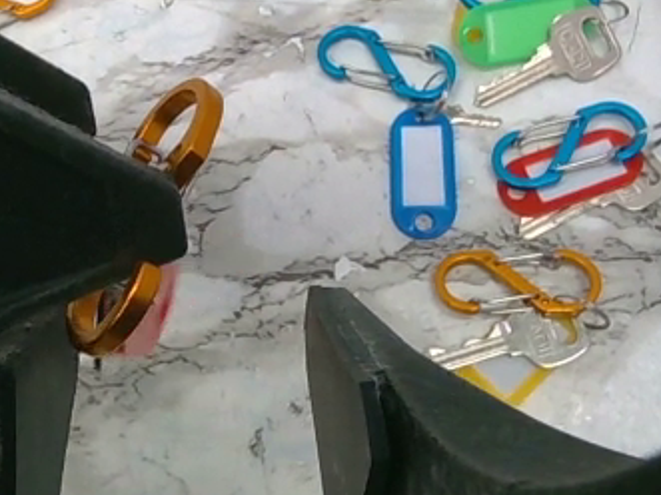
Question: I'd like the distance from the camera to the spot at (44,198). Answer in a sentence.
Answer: The camera is separated from the spot at (44,198) by 104 mm.

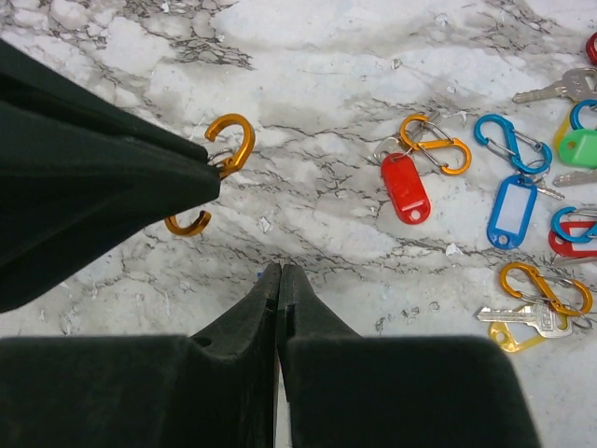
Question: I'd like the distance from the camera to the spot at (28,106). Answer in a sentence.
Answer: The camera is separated from the spot at (28,106) by 81 mm.

